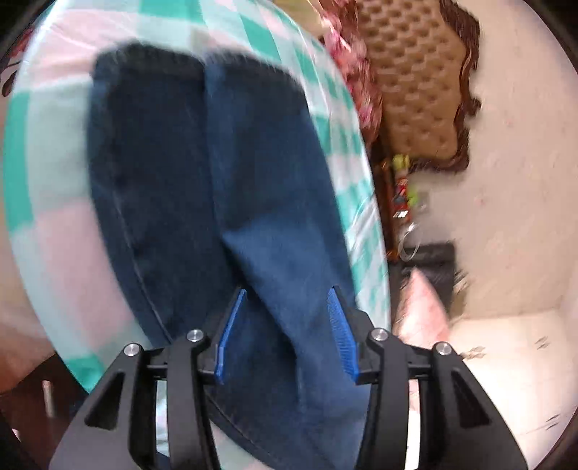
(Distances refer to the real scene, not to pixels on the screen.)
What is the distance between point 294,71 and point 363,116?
735mm

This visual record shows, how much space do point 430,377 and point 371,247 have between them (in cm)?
42.9

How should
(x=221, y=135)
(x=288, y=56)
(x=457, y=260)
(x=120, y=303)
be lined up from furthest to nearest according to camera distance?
(x=457, y=260), (x=288, y=56), (x=221, y=135), (x=120, y=303)

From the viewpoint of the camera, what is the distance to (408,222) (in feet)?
4.045

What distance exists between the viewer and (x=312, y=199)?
17.1 centimetres

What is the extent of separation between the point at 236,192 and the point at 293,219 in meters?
0.051

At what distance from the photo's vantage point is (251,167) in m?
0.125

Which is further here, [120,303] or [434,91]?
[434,91]

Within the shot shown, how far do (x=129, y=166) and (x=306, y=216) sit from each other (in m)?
0.124

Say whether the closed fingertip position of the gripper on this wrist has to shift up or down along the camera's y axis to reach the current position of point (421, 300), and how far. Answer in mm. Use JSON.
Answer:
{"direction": "down", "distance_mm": 295}

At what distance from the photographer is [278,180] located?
0.144m

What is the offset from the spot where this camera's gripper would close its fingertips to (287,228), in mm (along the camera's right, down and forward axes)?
(0, -41, 21)

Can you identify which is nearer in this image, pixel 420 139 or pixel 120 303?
pixel 120 303

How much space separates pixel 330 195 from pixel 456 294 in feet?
5.207

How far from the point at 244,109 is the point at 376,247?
1.560 ft

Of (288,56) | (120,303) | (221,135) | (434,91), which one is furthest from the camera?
(434,91)

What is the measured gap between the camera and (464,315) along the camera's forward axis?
140.6 centimetres

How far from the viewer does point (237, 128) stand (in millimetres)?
112

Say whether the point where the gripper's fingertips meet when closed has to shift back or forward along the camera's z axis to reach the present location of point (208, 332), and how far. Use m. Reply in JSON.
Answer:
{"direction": "back", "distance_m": 0.057}

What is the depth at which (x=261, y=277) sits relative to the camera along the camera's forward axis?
129 mm

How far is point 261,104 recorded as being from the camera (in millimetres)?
123

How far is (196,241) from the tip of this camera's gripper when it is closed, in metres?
0.062

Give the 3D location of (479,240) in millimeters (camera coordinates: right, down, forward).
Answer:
(1404, 20, 1179)

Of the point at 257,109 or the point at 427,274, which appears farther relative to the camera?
the point at 427,274

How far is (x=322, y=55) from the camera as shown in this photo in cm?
32.7

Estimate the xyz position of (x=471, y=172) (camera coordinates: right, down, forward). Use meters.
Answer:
(1.228, -0.434, 1.057)

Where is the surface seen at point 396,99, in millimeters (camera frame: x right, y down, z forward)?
(680, -864, 1073)
